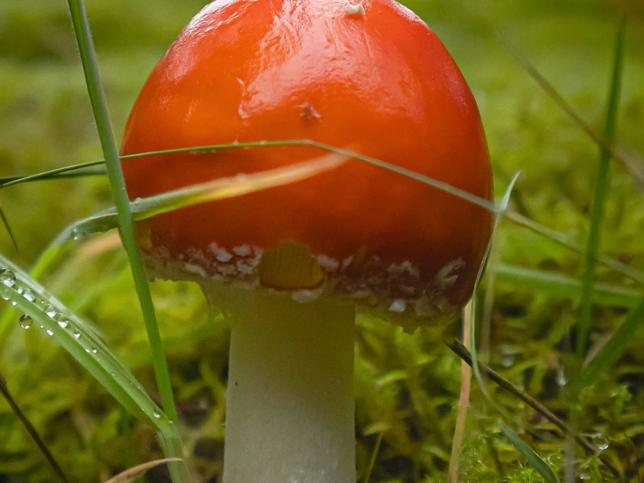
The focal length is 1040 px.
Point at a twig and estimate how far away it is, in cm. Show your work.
Position in the image: (517, 393)
Edge pixels: (447, 343), (594, 448)
Size in the image = sqrt((594 - 447)**2 + (448 - 343)**2) = 181 px
Physical size ~ 3.1 cm
Distance = focal length * physical size / size in the image = 1040 * 3.1 / 181 = 17.8 cm
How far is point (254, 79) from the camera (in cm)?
16.2
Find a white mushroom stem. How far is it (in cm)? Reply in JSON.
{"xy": [286, 450], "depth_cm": 18.5}
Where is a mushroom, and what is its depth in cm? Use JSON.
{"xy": [309, 237], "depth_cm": 15.7}
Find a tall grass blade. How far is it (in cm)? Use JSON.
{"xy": [77, 17], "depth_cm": 15.2}
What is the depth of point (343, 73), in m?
0.161
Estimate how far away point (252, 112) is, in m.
0.160
